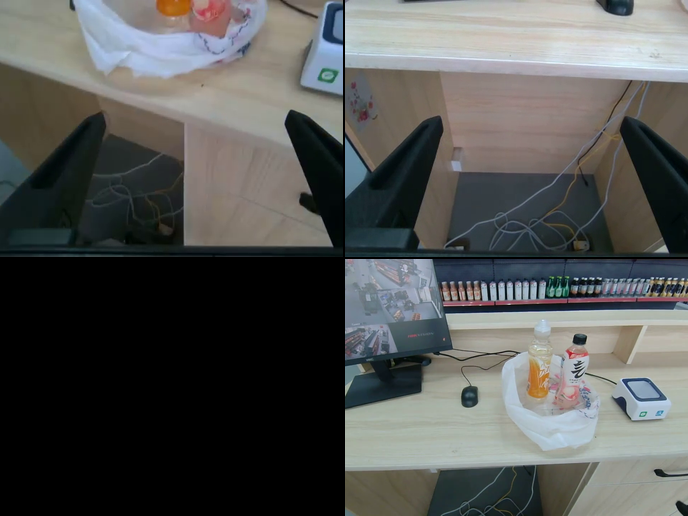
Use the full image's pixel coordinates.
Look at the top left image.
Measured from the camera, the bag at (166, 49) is 0.319 m away.
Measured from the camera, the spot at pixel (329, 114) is 0.278 m away.
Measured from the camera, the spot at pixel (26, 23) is 0.478 m away.
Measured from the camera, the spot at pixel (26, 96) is 0.932 m away.
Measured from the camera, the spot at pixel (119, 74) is 0.357 m away.
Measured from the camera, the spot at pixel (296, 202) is 0.336 m away.
